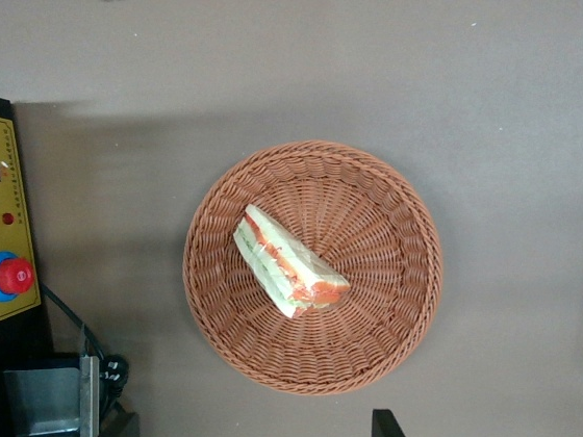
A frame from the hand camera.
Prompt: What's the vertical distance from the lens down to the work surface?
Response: About 500 millimeters.

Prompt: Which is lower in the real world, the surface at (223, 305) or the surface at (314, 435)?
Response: The surface at (314, 435).

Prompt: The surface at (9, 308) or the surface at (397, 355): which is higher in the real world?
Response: The surface at (9, 308).

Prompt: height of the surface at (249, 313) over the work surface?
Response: About 20 millimeters.

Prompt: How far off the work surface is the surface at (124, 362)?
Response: About 15 millimeters.

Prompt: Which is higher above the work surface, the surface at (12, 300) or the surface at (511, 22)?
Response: The surface at (12, 300).

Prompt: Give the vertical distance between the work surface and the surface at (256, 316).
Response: About 18 millimeters.

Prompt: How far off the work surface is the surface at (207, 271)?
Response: About 38 millimeters.

